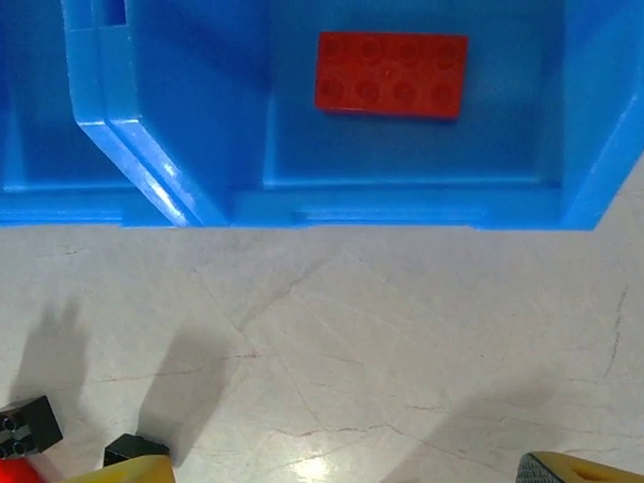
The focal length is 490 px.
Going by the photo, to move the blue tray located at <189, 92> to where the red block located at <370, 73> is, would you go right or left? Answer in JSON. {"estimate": "right"}
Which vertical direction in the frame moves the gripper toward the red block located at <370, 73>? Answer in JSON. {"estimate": "up"}
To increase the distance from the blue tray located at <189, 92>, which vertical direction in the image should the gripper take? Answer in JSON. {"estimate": "down"}
